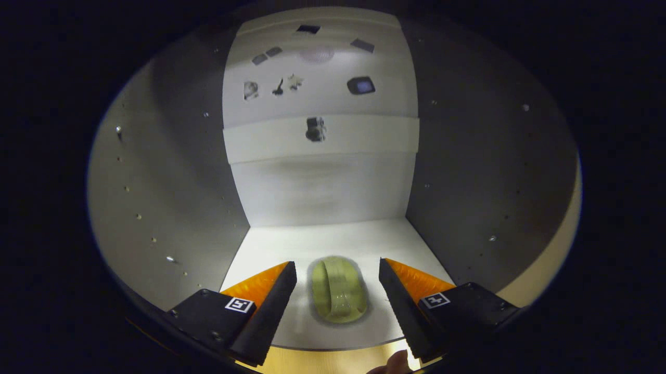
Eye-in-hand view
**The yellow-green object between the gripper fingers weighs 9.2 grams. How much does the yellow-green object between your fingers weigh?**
It weighs 9.2 grams.

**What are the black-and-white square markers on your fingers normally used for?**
They are normally used to let a camera track the position of the fingers.

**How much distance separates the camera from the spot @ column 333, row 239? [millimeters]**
approx. 291 millimeters

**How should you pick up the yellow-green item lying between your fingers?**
Close your two fingers gently on its opposite sides and lift it slowly.

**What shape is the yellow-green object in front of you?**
It has a rounded, slightly oblong outline.

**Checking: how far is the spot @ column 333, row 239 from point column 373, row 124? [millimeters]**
approx. 236 millimeters

